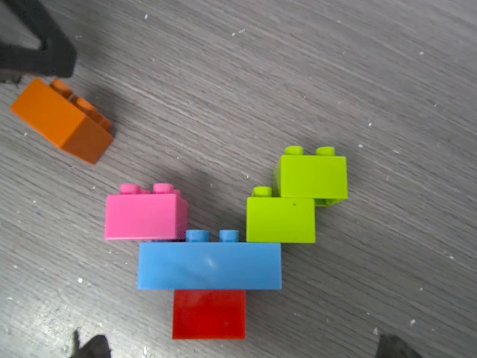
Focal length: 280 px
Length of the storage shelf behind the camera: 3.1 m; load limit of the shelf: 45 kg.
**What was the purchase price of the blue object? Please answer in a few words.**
Cannot be determined from the photograph.

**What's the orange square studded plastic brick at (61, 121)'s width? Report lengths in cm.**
2.6

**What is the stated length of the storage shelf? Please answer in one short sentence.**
The stated length of the storage shelf is 3.1 m.

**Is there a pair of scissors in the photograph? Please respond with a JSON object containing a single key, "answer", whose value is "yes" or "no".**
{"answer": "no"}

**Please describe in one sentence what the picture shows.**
The picture shows several colourful studded toy bricks, in red, blue, pink, green and orange, on a grey wood-grain surface, with parts of a dark gripper visible at the edges.

